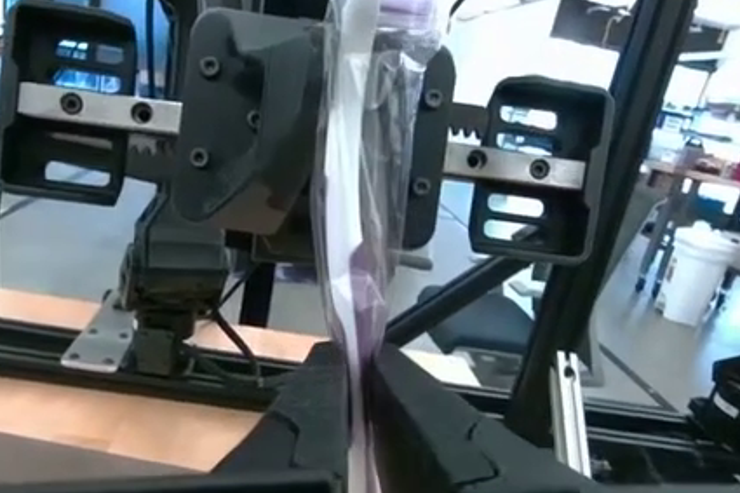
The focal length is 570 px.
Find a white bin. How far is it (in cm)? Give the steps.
Pixel: (706, 251)
Edge pixels: (665, 318), (715, 230)
Size in the image = √((715 - 665)² + (318 - 230)²) = 101 px
Real size ≈ 64.3 cm
Distance from the camera = focal length × real size / size in the image = 570 × 64.3 / 101 = 362.9 cm
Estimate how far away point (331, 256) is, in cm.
10.3
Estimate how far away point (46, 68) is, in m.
0.169
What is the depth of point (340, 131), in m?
0.100
